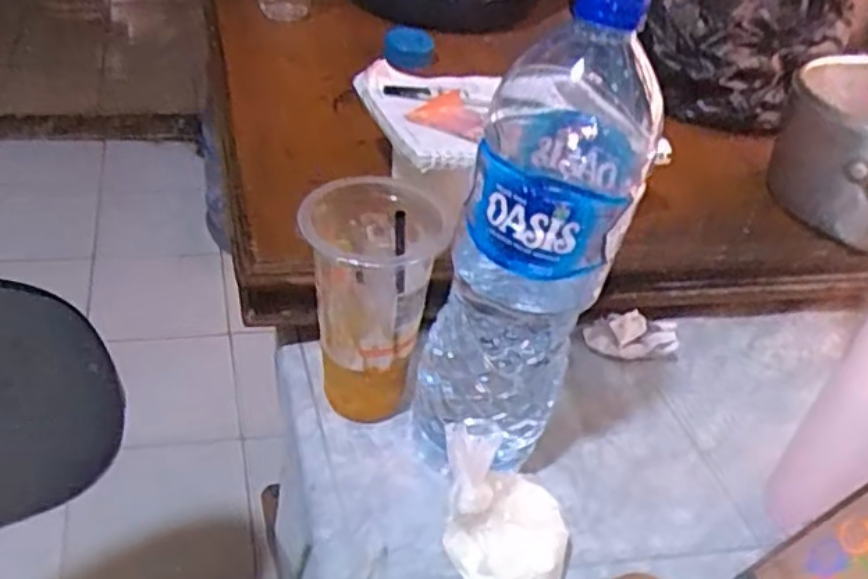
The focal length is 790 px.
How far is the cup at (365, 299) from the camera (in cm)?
52.1
